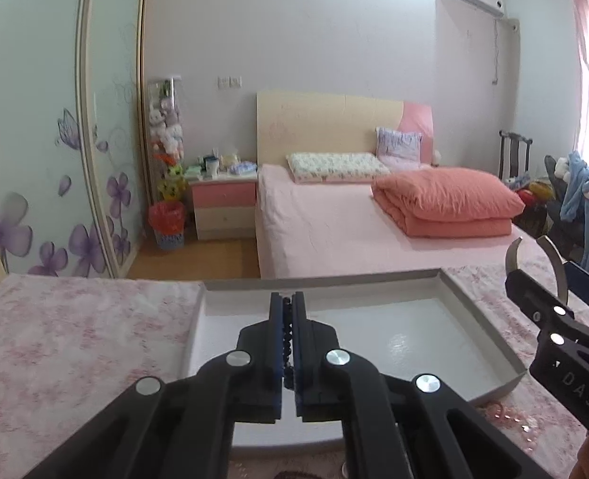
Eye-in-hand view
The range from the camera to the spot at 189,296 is 36 centimetres.
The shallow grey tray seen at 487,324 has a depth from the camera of 28 centimetres.
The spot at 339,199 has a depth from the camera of 158 centimetres.
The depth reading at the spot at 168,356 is 27 centimetres.
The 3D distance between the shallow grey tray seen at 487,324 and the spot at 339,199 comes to 134 centimetres.
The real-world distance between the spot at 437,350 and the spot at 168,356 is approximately 29 centimetres.
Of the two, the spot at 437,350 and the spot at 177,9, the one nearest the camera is the spot at 437,350.
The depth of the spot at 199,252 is 188 centimetres.
